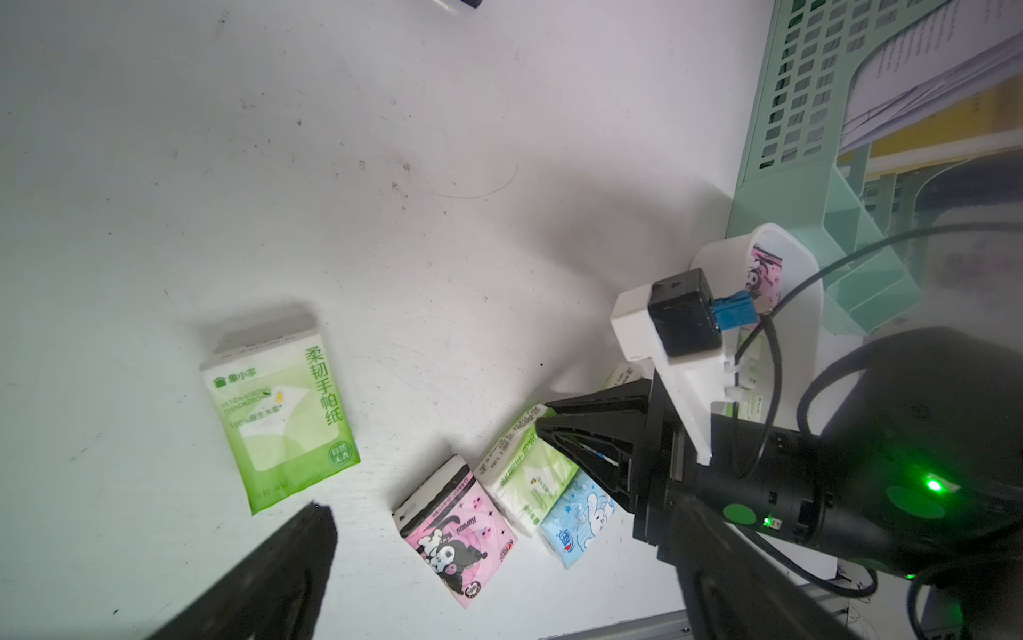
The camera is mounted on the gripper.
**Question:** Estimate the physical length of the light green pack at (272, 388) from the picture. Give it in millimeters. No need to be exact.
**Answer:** 73

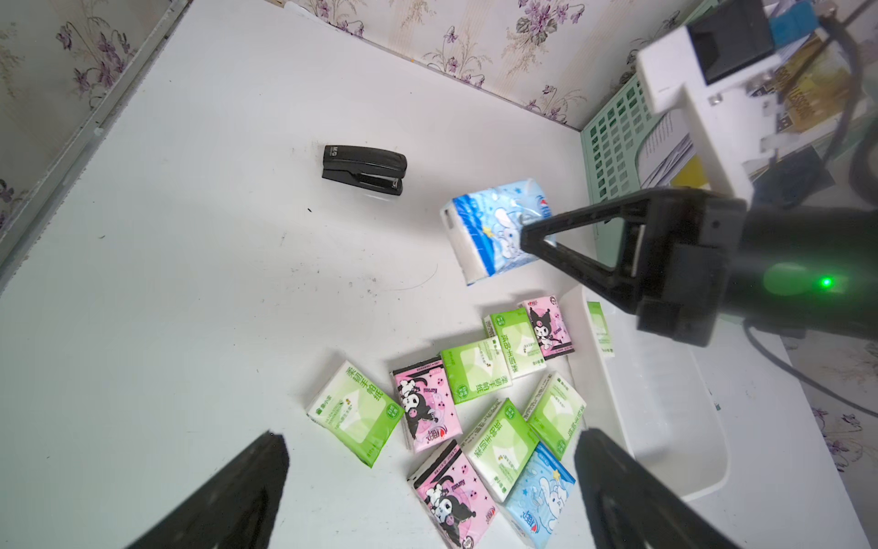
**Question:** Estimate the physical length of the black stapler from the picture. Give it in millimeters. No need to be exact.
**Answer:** 98

